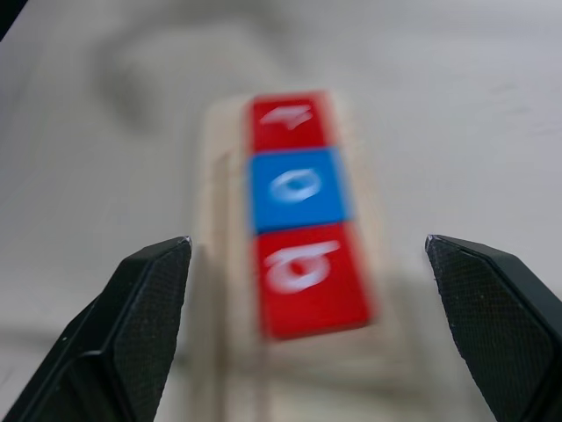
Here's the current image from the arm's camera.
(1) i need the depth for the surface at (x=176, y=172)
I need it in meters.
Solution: 0.13m
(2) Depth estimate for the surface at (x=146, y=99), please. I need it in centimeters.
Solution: 16cm
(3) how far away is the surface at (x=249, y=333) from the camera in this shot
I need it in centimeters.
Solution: 10cm
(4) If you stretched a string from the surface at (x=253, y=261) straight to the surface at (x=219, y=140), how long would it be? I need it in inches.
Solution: 2in
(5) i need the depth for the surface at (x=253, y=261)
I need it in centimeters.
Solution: 11cm
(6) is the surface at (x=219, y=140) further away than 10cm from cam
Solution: Yes
